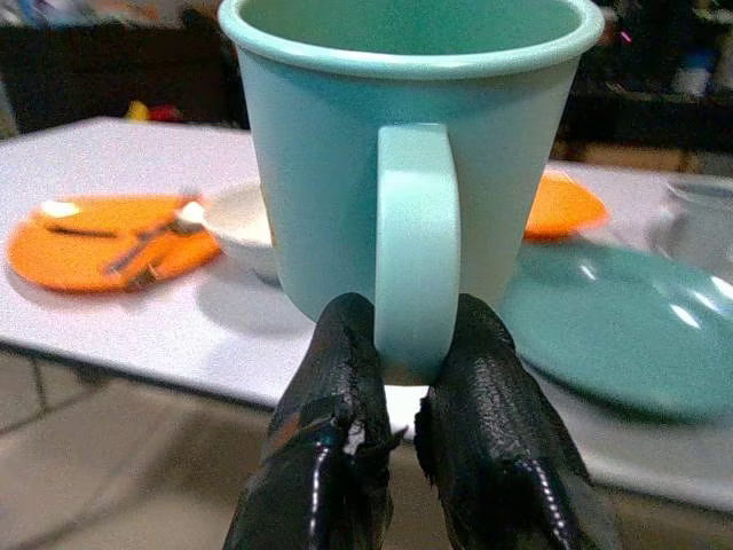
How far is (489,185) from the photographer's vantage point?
0.325ft

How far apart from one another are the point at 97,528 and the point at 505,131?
1088 mm

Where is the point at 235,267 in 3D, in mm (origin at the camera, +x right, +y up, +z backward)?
(-127, 2, -437)

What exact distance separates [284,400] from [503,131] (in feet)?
0.211

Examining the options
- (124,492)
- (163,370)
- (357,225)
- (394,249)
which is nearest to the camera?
(394,249)

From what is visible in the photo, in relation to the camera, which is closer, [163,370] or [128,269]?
[163,370]

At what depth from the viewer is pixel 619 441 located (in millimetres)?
265

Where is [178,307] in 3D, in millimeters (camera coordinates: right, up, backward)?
(-157, -31, -378)

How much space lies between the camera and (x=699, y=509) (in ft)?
0.778

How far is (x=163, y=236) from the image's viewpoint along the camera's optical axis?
47.1 centimetres

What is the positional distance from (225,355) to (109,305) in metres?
0.125

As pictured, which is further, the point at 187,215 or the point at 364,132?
the point at 187,215

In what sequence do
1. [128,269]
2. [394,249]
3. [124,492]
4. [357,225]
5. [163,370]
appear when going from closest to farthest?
1. [394,249]
2. [357,225]
3. [163,370]
4. [128,269]
5. [124,492]

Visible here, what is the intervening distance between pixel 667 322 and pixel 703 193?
0.516 ft

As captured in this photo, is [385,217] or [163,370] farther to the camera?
[163,370]

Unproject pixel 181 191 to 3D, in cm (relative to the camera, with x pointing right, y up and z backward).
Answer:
(-25.1, 10.4, -61.5)

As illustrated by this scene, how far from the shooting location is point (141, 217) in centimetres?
51.7

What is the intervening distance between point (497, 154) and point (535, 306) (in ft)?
1.006

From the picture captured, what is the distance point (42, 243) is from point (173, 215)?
12.5cm

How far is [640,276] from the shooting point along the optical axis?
401 millimetres

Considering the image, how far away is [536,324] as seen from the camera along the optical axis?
356mm

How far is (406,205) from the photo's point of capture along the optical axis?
69mm

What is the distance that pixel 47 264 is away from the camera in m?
0.420
